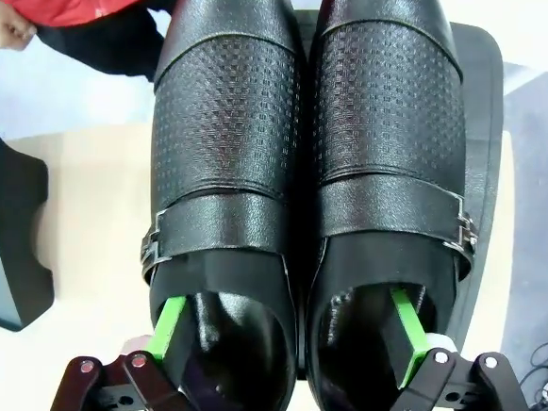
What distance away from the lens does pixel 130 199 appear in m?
0.315

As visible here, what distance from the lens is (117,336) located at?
31.5cm

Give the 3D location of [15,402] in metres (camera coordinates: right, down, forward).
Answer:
(-0.387, 0.294, 0.340)

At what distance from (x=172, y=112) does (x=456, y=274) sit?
0.131 m

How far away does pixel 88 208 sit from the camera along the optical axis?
12.64 inches

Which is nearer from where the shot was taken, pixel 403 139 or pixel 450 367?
pixel 450 367

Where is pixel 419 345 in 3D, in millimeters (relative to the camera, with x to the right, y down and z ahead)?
(46, 44, 95)

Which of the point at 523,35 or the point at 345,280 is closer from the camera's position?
the point at 345,280

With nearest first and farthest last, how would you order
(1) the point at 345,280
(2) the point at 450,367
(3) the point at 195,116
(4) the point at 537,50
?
(2) the point at 450,367, (1) the point at 345,280, (3) the point at 195,116, (4) the point at 537,50

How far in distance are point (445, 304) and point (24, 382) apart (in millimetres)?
512

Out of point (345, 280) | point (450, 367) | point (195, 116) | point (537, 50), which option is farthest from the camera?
point (537, 50)

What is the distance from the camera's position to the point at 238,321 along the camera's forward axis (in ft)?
0.386

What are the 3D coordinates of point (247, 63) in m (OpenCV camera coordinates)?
(-0.011, -0.058, 0.132)

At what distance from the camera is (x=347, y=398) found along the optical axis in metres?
0.111

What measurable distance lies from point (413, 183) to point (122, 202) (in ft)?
0.932

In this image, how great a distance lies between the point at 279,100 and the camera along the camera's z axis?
0.135 meters

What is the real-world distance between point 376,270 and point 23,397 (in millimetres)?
523

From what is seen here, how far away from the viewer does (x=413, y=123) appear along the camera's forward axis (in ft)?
0.398

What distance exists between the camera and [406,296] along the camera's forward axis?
113mm

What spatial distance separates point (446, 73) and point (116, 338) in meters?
0.363

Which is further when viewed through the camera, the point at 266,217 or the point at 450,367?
the point at 266,217

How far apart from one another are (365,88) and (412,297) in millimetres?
81

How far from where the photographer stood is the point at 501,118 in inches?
6.82
